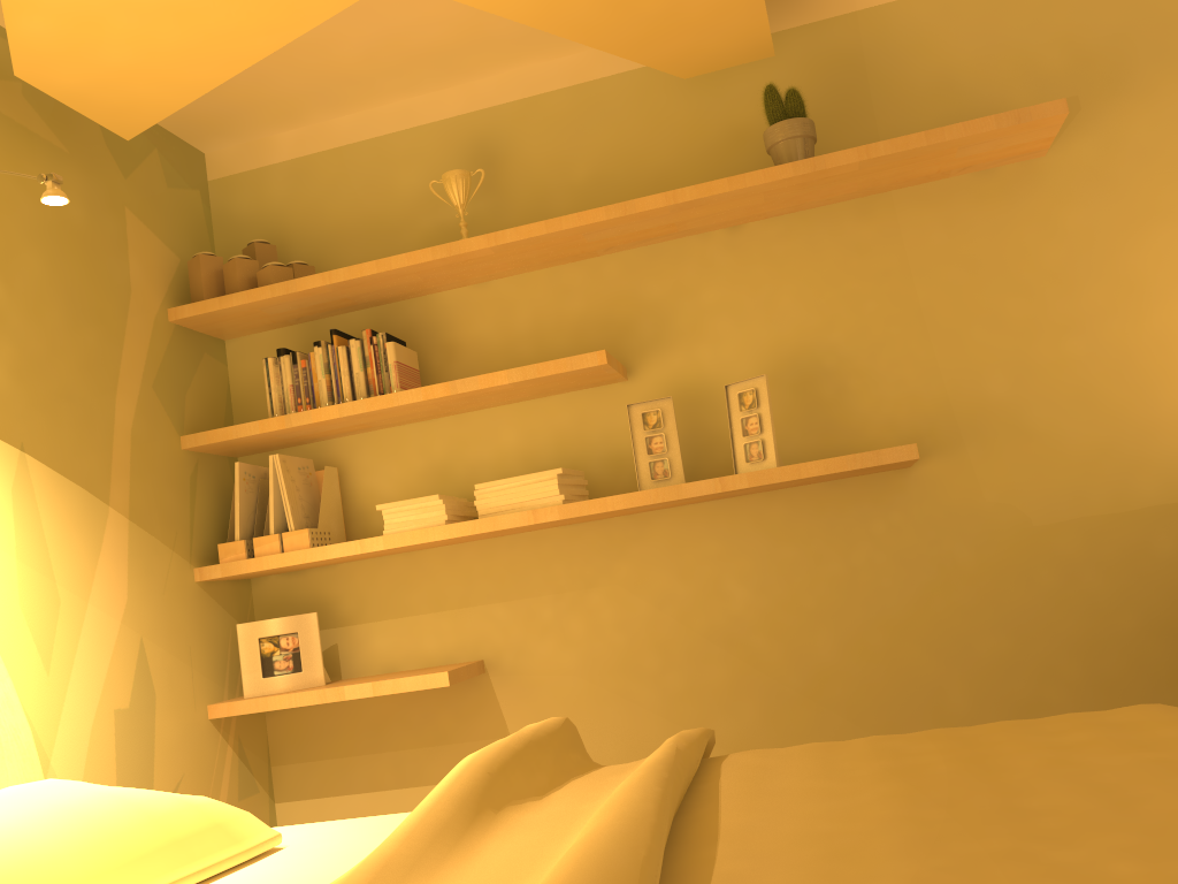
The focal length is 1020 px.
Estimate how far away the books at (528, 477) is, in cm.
296.9
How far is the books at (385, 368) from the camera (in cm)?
309.8
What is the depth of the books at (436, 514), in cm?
303.3
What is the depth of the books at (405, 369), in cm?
307.9
